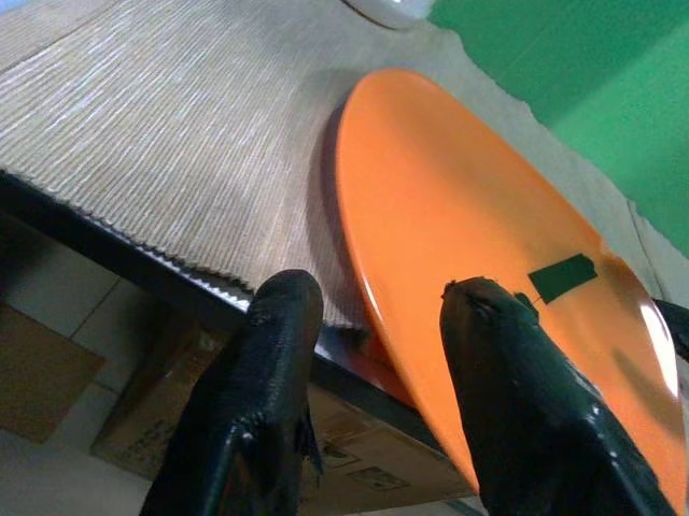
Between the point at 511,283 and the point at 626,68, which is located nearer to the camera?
the point at 511,283

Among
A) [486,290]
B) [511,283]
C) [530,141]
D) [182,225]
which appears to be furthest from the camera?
[530,141]

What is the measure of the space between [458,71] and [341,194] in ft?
0.758

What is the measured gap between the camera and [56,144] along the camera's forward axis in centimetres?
11.4

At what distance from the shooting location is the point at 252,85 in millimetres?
174

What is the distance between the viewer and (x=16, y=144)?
10.8cm

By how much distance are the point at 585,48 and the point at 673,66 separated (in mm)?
73

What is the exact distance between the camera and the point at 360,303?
5.82 inches

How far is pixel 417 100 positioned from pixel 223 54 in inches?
3.93

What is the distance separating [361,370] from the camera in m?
0.135

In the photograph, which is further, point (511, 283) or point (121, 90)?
point (511, 283)

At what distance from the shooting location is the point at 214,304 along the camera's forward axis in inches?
5.03

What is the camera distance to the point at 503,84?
0.391 metres

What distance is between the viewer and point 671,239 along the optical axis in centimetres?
49.2

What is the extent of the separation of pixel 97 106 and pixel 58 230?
0.038 metres

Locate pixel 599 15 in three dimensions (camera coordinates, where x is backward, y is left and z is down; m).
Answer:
(-0.343, -0.197, -0.192)

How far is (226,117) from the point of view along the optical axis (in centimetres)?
15.6

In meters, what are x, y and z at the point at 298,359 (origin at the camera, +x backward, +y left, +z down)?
(-0.072, 0.008, 0.017)

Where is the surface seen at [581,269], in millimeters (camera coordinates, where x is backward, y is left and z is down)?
(-267, -142, 6)

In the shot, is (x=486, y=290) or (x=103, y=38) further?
(x=103, y=38)

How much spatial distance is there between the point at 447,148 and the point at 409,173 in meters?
0.049

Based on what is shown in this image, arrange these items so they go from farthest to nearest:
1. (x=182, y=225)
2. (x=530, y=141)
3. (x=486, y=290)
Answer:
(x=530, y=141), (x=182, y=225), (x=486, y=290)

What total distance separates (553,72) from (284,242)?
13.73 inches
